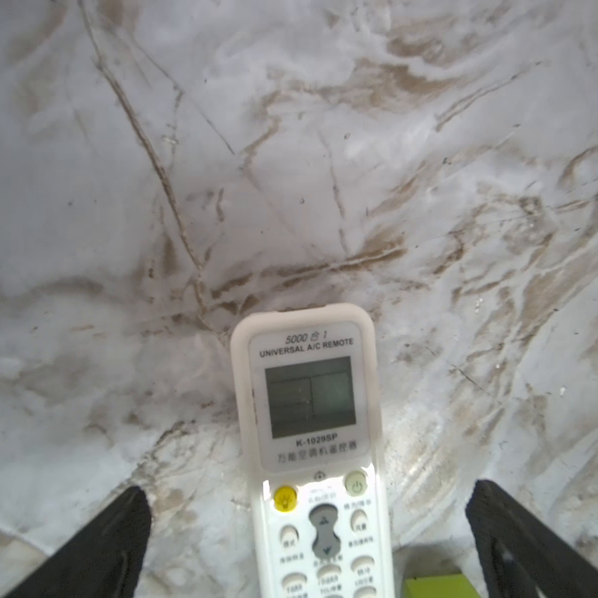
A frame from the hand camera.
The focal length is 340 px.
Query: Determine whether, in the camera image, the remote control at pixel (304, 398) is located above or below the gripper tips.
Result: above
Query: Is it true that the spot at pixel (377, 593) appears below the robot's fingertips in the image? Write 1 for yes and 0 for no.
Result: 1
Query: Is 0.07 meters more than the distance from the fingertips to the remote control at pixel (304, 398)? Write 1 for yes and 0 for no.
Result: 1
